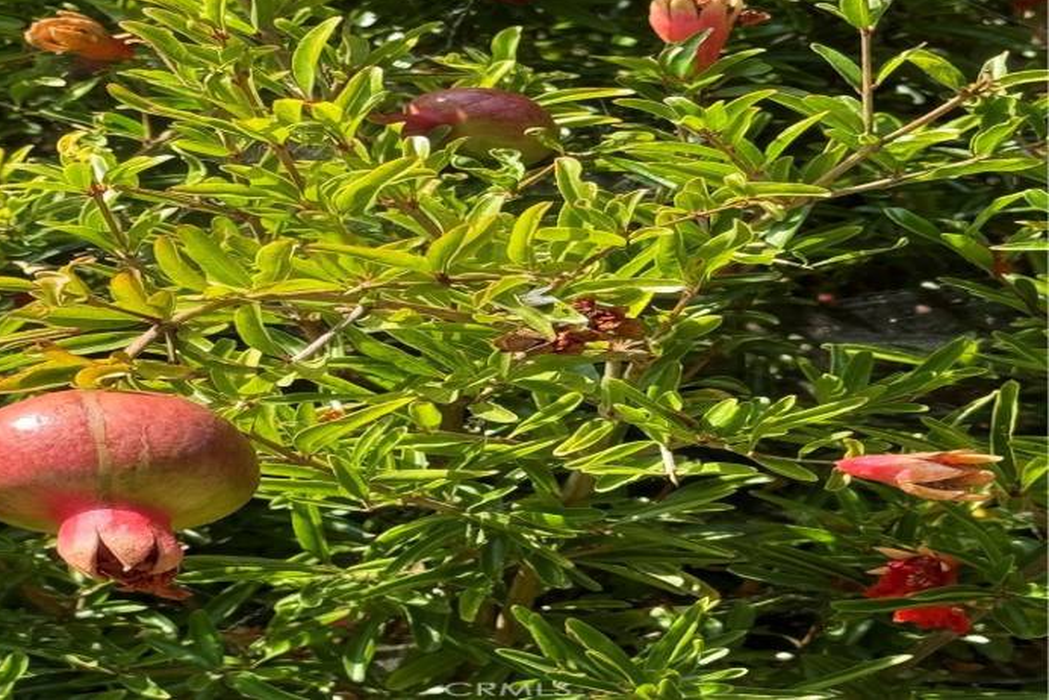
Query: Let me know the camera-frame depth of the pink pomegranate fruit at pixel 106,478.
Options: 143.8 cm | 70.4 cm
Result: 70.4 cm
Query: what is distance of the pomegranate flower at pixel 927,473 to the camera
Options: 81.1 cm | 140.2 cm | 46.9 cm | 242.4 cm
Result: 81.1 cm
